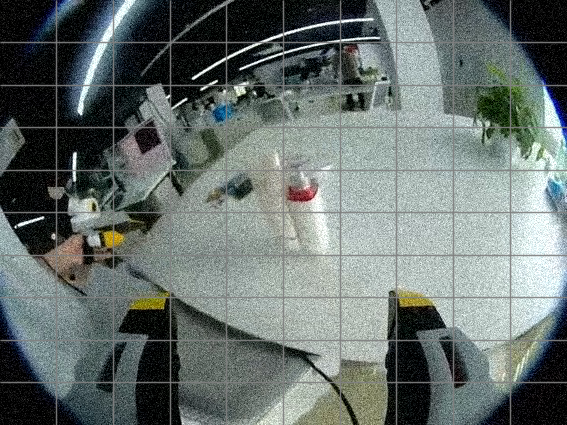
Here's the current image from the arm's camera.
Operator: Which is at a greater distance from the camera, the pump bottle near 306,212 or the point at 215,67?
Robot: the point at 215,67
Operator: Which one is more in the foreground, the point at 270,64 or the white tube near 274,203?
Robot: the white tube near 274,203
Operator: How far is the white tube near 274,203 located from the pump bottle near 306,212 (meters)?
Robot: 0.051 metres
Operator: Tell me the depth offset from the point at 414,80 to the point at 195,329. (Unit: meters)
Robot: -1.296 metres
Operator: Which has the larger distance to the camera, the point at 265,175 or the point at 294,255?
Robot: the point at 294,255
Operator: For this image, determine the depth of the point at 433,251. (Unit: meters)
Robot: 0.230 metres
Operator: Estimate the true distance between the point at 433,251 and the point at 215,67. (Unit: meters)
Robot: 6.622 metres
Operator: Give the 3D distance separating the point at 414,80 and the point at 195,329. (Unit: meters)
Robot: 3.093 metres
